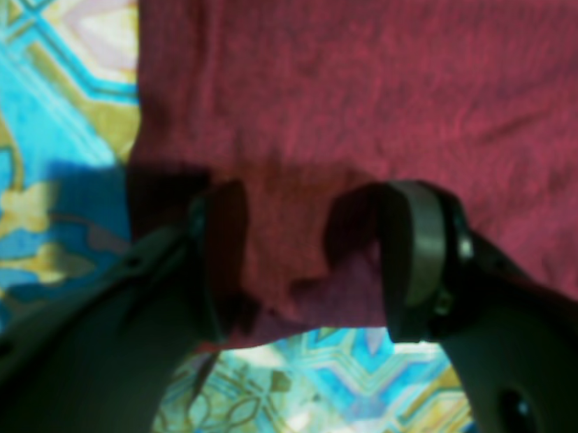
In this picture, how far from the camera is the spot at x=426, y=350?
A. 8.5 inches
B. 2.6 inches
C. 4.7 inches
C. 4.7 inches
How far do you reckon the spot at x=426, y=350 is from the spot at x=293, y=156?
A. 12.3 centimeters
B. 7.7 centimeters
B. 7.7 centimeters
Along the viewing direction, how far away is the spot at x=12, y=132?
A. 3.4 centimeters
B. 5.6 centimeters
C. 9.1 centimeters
C. 9.1 centimeters
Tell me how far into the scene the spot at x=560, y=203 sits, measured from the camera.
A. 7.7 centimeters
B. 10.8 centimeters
B. 10.8 centimeters
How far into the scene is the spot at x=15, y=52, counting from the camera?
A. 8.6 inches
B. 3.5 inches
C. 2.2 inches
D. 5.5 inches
B. 3.5 inches
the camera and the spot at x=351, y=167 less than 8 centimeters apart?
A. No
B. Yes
A. No
